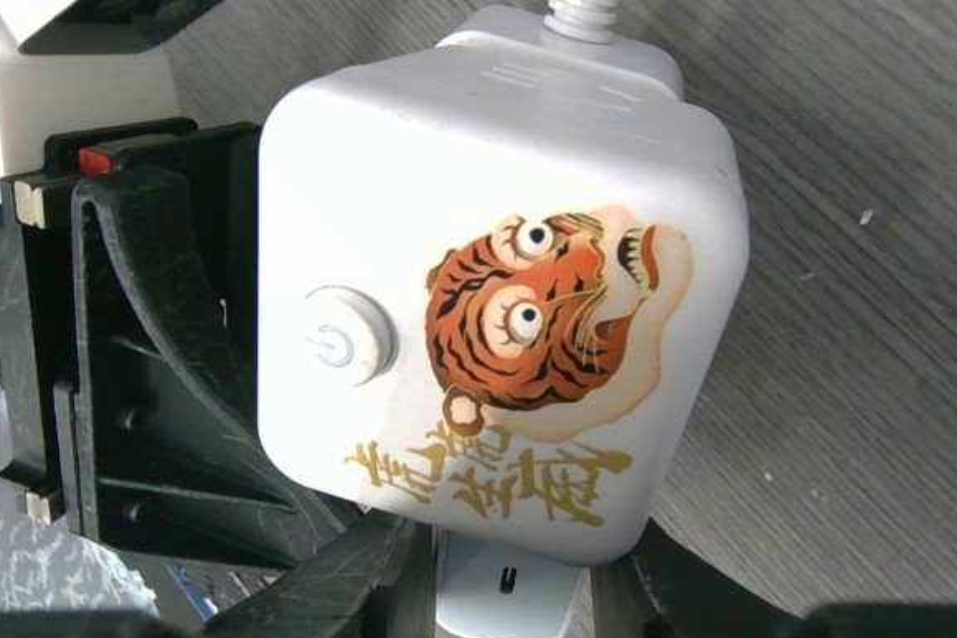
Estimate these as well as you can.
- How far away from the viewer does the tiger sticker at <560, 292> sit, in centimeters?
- 8.1 cm.
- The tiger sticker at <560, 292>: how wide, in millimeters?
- 28 mm.
